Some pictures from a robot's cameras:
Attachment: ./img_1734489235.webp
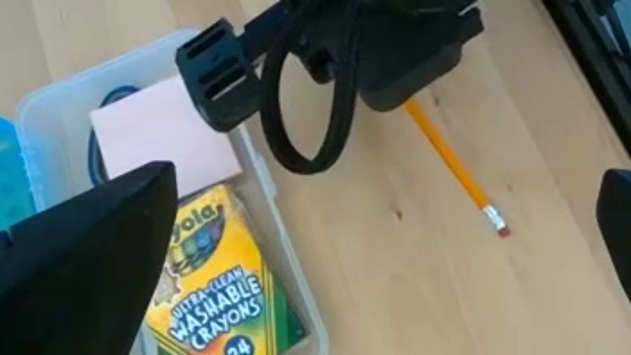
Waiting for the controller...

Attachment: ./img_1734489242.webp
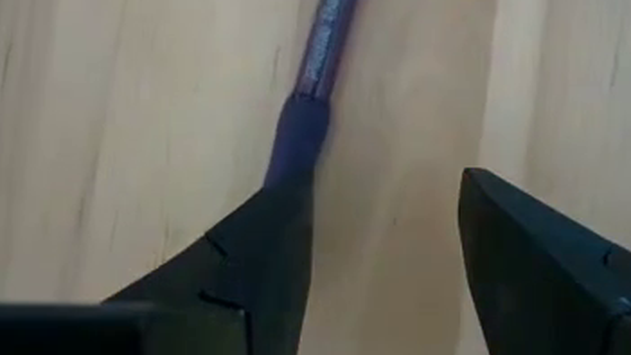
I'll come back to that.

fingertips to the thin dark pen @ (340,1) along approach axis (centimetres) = 3
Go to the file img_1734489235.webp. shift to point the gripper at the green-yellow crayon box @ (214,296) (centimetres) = 8 to the left and 16 down
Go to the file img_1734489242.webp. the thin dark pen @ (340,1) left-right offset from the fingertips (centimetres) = 1 to the left
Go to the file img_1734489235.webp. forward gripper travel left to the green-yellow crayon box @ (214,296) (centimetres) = 16
